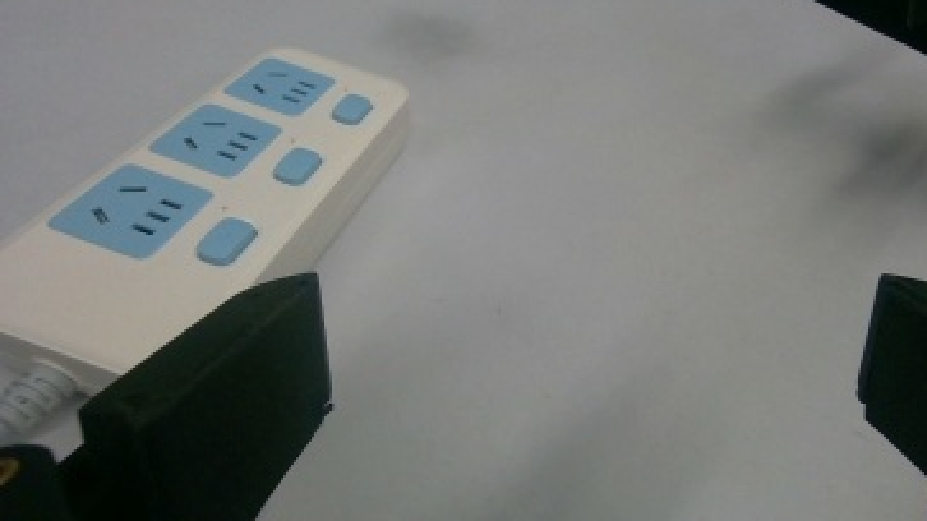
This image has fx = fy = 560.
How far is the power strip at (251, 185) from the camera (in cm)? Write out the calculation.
True size ≈ 17.1 cm
Opposite edges: (8, 362), (395, 81)
Size in pixels = √((395 - 8)² + (362 - 81)²) = 478 px
Distance = focal length · true size / size in pixels = 560 · 17.1 / 478 = 20.0 cm
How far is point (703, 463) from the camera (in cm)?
20.1
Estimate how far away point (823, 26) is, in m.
0.492
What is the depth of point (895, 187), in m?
0.348
